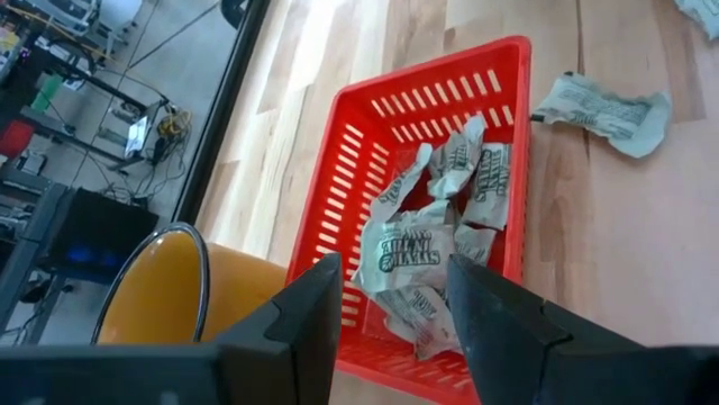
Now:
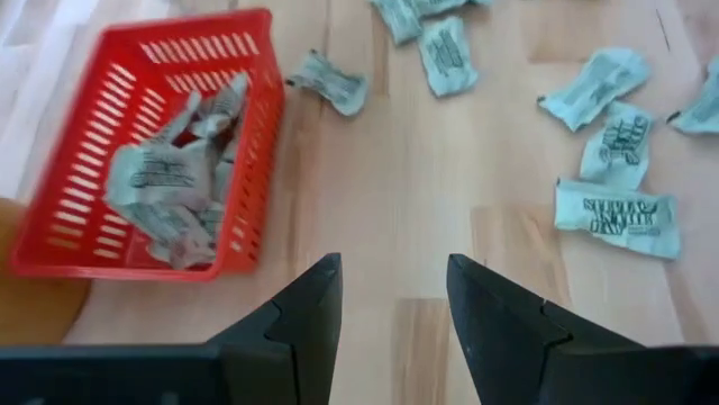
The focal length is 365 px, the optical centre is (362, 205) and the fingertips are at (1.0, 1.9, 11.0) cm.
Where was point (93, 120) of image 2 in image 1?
[331, 186]
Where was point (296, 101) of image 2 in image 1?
[546, 141]
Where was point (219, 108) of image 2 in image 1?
[454, 160]
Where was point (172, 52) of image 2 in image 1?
[400, 104]
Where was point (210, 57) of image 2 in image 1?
[441, 103]
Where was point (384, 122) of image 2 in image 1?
[701, 157]
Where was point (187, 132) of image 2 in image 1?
[421, 191]
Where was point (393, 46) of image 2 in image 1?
[704, 45]
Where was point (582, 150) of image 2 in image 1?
out of view
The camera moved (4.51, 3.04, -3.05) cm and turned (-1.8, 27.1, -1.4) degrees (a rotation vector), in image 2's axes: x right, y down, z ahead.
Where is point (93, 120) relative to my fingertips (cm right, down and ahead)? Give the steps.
Same point in image 1: (331, 186)
Lens distortion: small
Without the rotation = (331, 186) rotated by (1.8, -27.1, 1.4) degrees = (135, 167)
Disparity in y = 167 - 120 = 47 px
Pixels from centre = 167 - 205 = -38 px
Depth = (focal length × move down - pixels from centre × move ahead) / disparity = (365 × 3.04 - (-38) × (-3.05)) / 47 = (1109.6 - 115.9) / 47 = 993.7 / 47 = 21.1 cm
Right of the camera ≈ -15.8 cm
Down from the camera ≈ -5.0 cm
From the fingertips = (right, down, depth) - fingertips = (-15.8, -5.0, 21.1) - (1.0, 1.9, 11.0) = (-16.8, -6.9, 10.1) cm
If I closed now, would that point be between the fingertips? no
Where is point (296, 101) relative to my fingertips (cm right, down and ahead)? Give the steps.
Same point in image 1: (546, 141)
Lens distortion: small
Without the rotation = (546, 141) rotated by (1.8, -27.1, 1.4) degrees = (362, 139)
Disparity in x = 362 - 296 = 66 px
Pixels from centre = 362 - 362 = 0 px
Depth = (focal length × move right - pixels from centre × move ahead) / disparity = (365 × 4.51 - 0 × (-3.05)) / 66 = (1646.15 - 0) / 66 = 1646.15 / 66 = 24.9 cm
Right of the camera = (x - centre x) × depth / focal length = (296 - 362) × 24.9 / 365 = -4.5 cm
Down from the camera = (y - centre y) × depth / focal length = (101 - 205) × 24.9 / 365 = -7.1 cm
From the fingertips = (right, down, depth) - fingertips = (-4.5, -7.1, 24.9) - (1.0, 1.9, 11.0) = (-5.5, -9.0, 13.9) cm
If I closed now, would that point be between the fingertips? no
